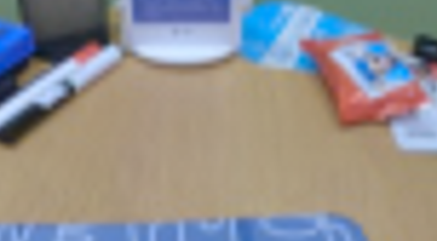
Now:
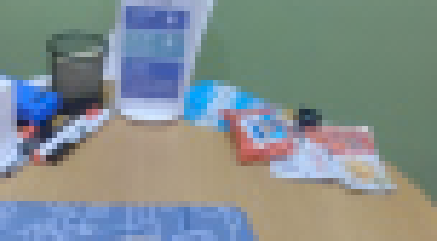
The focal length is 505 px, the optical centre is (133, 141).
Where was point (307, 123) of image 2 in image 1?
[432, 58]
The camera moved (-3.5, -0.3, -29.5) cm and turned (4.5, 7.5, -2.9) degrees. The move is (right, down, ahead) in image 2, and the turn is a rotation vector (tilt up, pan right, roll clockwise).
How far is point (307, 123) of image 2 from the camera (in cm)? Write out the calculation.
Match in image 1: (432, 58)
Lens distortion: too large to triangulate
Depth: about 76.8 cm
